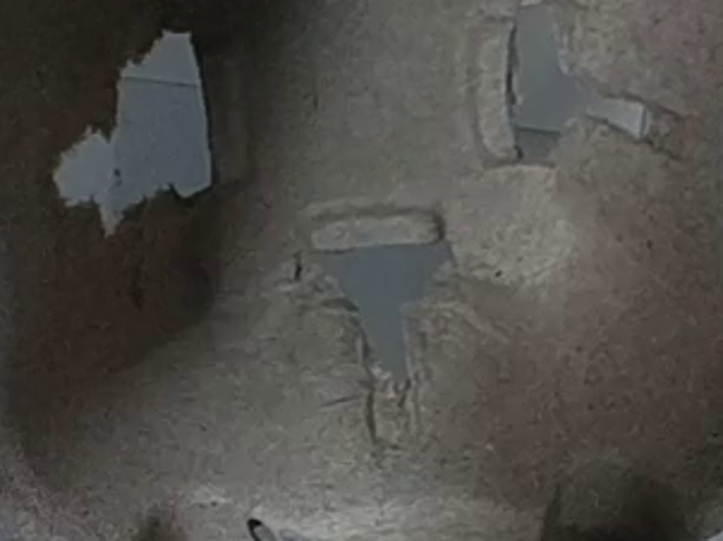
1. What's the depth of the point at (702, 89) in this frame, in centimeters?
roughly 7.9 centimeters
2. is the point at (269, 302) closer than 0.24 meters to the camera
yes
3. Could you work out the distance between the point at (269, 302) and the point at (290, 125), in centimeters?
roughly 2.3 centimeters
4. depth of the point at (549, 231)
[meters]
roughly 0.104 meters
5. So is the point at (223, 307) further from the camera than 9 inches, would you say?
no
